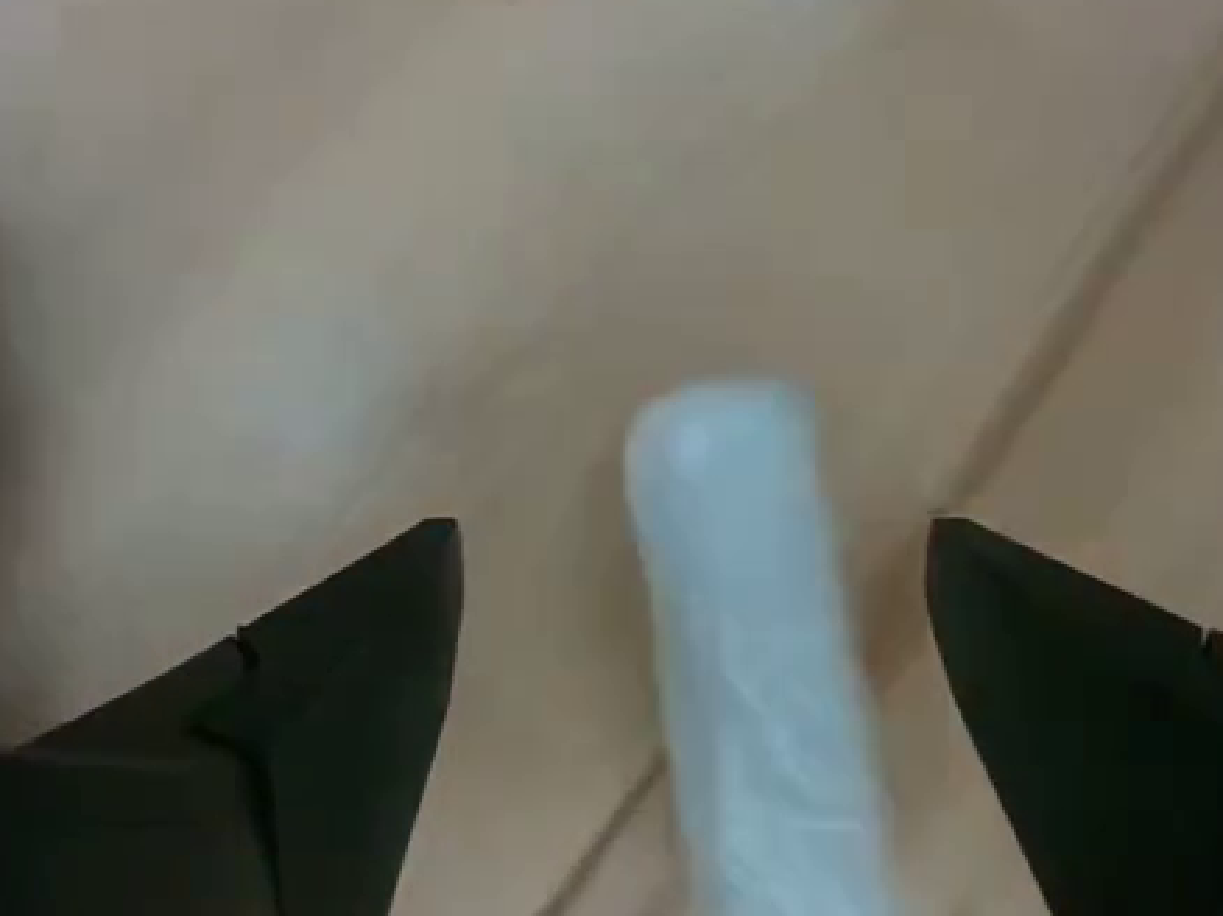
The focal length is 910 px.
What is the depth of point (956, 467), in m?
0.146
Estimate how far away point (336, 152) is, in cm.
13.0
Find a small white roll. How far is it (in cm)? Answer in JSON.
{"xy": [763, 688], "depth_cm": 13.1}
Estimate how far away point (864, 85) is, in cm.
14.6
